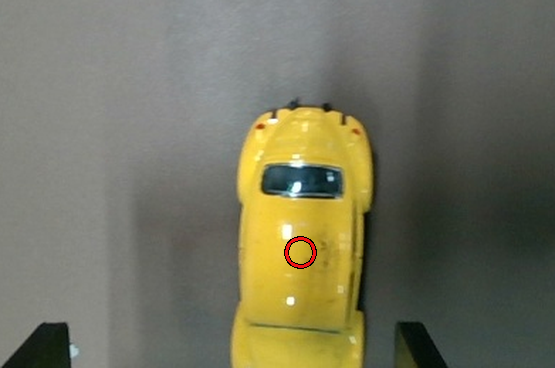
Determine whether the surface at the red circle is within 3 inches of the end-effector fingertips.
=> Yep
